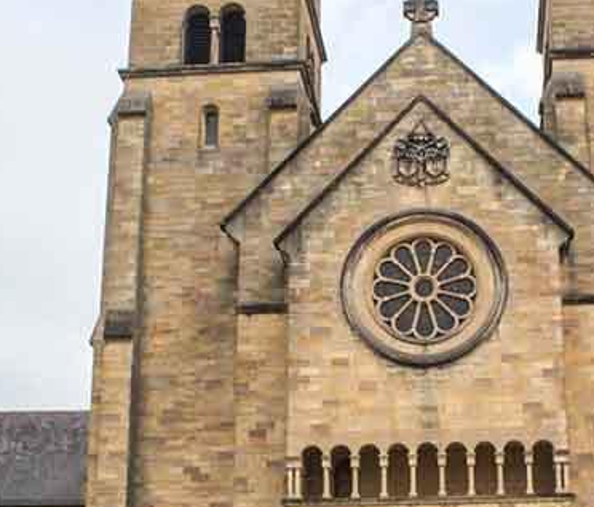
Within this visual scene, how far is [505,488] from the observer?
119 feet

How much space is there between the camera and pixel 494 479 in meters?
36.3

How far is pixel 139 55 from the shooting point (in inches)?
1787

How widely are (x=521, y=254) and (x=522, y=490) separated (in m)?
6.18

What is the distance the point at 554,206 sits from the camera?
130 ft

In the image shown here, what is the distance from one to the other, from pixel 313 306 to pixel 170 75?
412 inches

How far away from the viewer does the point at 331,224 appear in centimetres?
3888

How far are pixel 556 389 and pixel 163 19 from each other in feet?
58.8

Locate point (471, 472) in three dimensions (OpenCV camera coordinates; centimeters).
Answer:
(435, 546, 3577)

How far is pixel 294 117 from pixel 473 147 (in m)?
6.73

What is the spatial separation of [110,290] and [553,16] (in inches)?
618

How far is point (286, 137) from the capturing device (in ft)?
142

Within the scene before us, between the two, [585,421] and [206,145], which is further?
[206,145]

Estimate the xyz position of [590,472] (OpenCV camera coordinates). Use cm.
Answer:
(751, 563, 3669)

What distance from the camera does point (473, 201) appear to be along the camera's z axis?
38.6 metres

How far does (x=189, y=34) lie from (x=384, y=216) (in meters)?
10.9

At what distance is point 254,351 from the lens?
128ft

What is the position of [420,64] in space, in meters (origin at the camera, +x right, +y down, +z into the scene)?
(3.63, -5.55, 42.50)

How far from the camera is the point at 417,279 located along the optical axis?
38.4 meters
